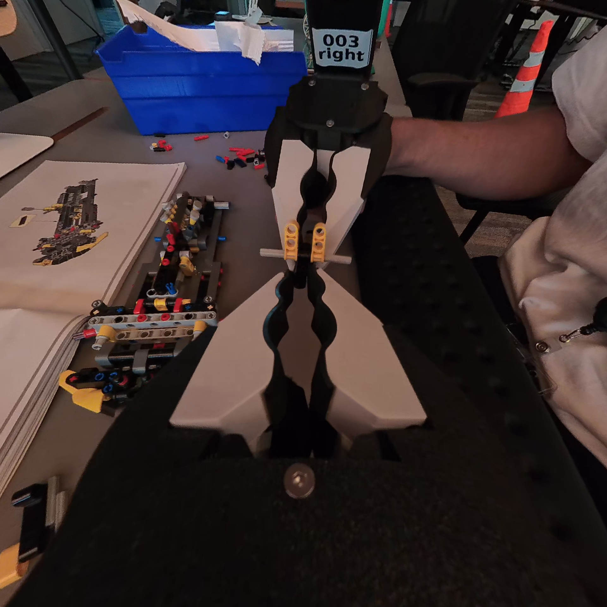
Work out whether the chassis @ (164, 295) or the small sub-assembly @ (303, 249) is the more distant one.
That would be the chassis.
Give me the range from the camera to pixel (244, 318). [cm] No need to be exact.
Estimated at 10 centimeters.
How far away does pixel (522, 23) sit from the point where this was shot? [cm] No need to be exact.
It's roughly 306 centimeters from the lens.
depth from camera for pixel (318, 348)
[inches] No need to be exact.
About 8 inches from the camera.
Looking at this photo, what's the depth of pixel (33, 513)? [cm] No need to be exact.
Looks like 13 centimeters.
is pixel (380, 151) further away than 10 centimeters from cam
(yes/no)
yes
